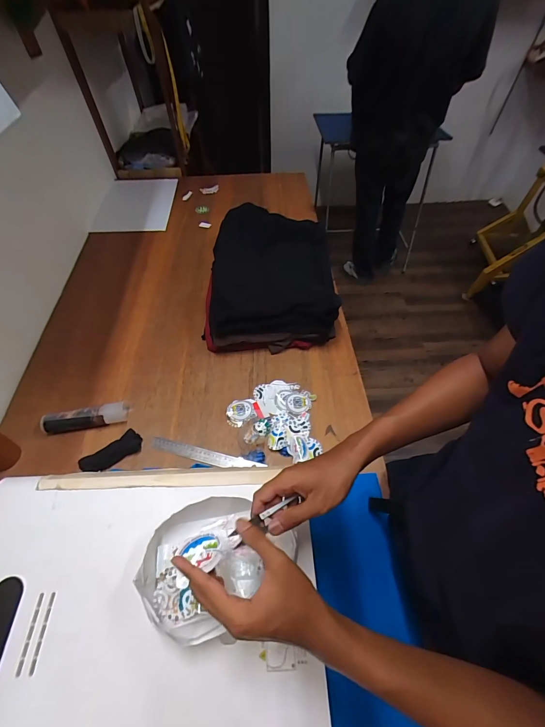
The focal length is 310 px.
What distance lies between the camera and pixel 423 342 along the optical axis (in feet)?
6.322

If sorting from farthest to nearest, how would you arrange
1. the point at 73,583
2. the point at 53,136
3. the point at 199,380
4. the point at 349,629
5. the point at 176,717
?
the point at 53,136, the point at 199,380, the point at 73,583, the point at 176,717, the point at 349,629

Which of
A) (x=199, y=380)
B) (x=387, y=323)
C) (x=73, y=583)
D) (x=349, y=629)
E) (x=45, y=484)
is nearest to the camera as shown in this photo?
(x=349, y=629)

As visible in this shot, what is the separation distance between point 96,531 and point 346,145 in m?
1.950

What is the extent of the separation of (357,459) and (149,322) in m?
0.796

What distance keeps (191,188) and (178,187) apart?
0.277 feet

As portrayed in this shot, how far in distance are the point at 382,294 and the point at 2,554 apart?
218.8cm

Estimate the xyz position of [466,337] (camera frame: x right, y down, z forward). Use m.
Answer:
(1.213, -0.165, 1.960)

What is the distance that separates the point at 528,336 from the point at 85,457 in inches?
30.95

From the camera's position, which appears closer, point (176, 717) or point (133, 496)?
point (176, 717)

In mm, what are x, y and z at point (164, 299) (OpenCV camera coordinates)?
(-354, -208, 1028)

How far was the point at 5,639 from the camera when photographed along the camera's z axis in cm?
40.2

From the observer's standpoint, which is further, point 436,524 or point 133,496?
point 133,496

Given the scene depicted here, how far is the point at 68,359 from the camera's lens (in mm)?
844

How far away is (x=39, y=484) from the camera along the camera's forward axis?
50.7cm

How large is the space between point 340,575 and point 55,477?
53.9 centimetres

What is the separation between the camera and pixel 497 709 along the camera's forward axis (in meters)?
0.261

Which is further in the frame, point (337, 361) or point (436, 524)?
point (337, 361)

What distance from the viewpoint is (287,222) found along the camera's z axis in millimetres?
1113

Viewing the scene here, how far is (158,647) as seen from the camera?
0.406m

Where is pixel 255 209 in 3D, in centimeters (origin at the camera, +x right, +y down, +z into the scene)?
(-5.6, -51.4, 105.0)

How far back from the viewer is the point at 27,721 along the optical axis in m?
0.361

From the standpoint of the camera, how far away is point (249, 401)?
78.6 cm
